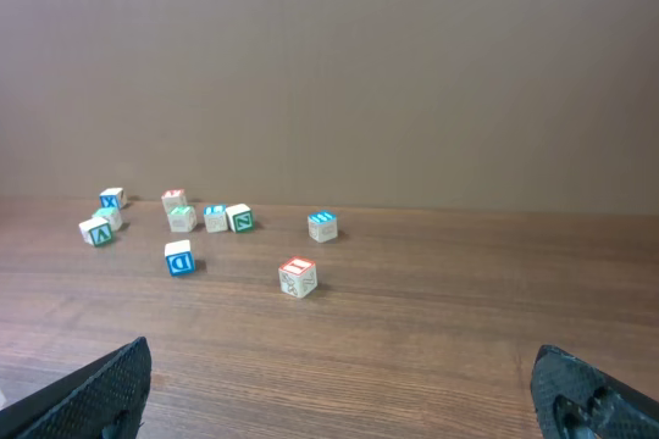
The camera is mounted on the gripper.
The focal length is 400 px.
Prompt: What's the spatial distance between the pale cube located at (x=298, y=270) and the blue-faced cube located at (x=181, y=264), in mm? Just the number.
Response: 160

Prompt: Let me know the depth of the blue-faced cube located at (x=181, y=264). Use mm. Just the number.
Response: 483

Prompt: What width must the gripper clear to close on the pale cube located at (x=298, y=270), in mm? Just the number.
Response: 40

